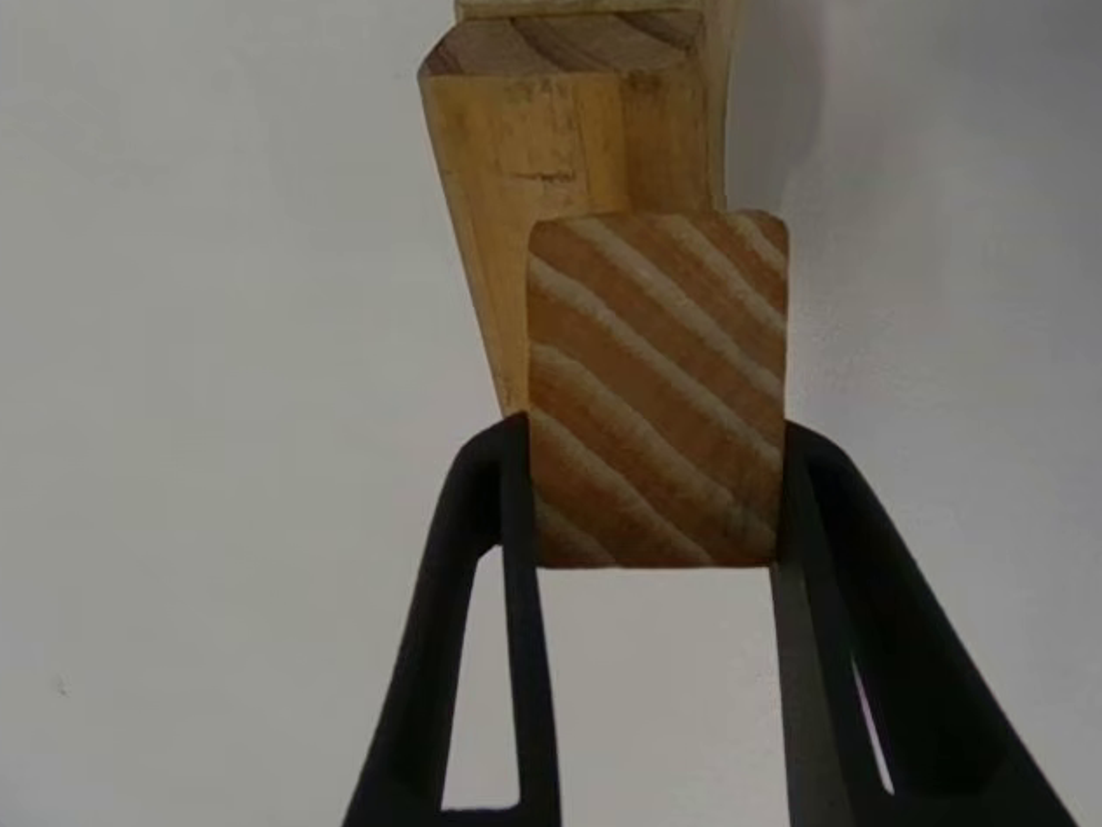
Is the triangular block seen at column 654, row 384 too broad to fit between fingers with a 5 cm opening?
No.
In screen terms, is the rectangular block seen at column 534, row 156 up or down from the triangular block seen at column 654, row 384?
up
